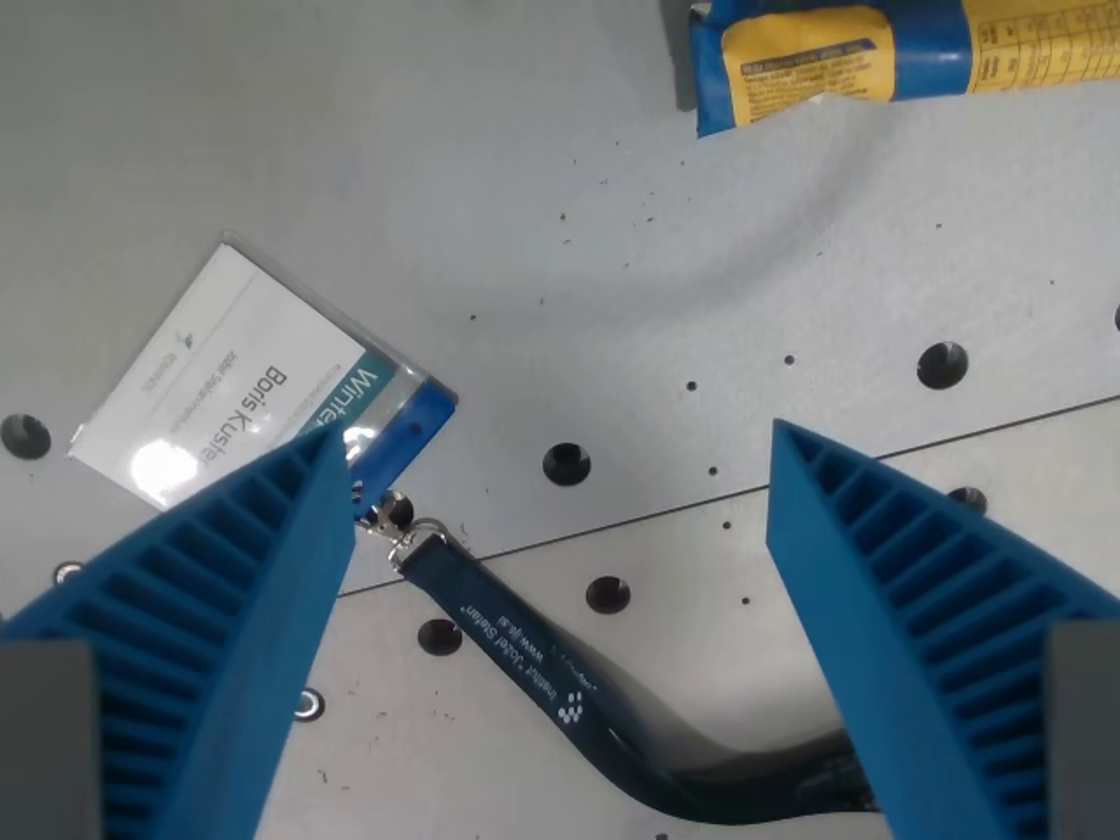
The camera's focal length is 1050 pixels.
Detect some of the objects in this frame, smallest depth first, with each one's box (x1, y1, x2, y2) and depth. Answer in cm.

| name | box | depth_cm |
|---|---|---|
| blue and yellow packet | [691, 0, 1120, 135] | 31.3 |
| dark blue lanyard | [401, 537, 877, 824] | 45.0 |

